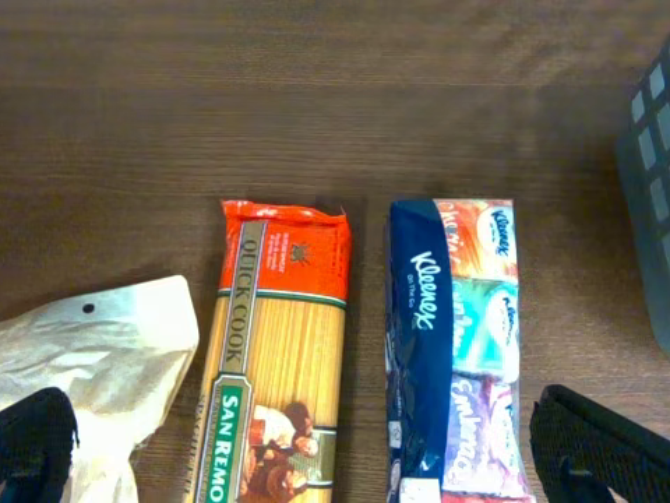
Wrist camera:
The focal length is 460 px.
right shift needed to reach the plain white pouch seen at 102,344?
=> nope
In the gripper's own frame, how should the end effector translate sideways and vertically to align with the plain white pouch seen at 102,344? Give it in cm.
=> Move the gripper 13.6 cm to the left and 10.8 cm down.
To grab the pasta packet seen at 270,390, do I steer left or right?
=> It's left for the pasta packet seen at 270,390.
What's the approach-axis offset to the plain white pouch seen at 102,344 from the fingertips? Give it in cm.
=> Something like 16.3 cm.
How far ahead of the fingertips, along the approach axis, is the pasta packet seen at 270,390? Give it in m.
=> I'd say 0.131 m.
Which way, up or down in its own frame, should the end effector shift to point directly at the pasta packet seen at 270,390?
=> In the end effector's frame, pointing straight at the pasta packet seen at 270,390 requires the gripper to move down.
